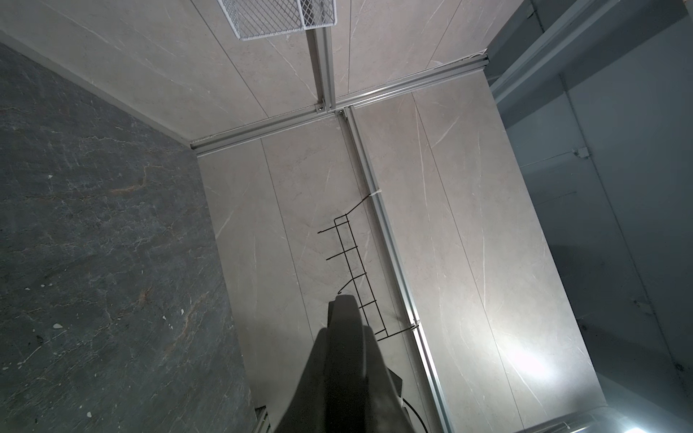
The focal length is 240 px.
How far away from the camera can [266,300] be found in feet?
2.351

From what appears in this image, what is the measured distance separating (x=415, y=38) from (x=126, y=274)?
0.747 meters

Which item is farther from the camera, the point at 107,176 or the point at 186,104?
the point at 186,104

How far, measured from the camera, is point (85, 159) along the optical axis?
369 millimetres

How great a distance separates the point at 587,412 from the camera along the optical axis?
67.1 centimetres

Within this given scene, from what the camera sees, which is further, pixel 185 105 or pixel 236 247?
pixel 236 247

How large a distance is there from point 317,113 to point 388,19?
0.313 metres

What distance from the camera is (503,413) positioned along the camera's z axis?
2.223ft

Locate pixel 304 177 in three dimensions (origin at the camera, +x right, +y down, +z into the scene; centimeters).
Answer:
(-13.1, -8.1, 75.6)

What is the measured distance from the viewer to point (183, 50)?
43.5cm

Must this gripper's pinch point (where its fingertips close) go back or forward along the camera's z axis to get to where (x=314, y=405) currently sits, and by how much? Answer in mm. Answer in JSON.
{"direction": "back", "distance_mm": 34}

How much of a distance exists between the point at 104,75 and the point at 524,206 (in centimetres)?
104.1

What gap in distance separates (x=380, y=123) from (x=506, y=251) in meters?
0.526

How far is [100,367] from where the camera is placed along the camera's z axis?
0.312 metres

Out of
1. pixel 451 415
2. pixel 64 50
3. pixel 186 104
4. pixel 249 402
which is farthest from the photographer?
pixel 451 415

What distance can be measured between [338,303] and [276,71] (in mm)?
591

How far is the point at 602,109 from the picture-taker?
7.289 ft

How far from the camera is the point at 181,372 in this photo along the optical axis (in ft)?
1.416

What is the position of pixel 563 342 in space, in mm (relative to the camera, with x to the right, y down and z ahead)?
(625, 369, 695)

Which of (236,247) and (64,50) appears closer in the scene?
(64,50)

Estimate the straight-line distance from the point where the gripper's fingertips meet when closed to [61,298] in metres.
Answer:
0.398

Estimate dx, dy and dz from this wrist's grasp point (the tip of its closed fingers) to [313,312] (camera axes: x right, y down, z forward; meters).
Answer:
(-0.096, 0.244, 0.619)

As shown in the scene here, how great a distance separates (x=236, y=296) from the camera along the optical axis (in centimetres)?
71.5

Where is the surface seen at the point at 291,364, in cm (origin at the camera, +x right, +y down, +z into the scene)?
(-1.7, 4.6, 7.4)

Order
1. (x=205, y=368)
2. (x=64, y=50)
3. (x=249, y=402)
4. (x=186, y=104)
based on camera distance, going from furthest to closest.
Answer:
1. (x=249, y=402)
2. (x=186, y=104)
3. (x=205, y=368)
4. (x=64, y=50)

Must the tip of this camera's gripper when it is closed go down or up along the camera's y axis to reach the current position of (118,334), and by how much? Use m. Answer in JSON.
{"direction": "down", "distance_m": 0.121}

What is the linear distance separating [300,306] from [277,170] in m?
0.390
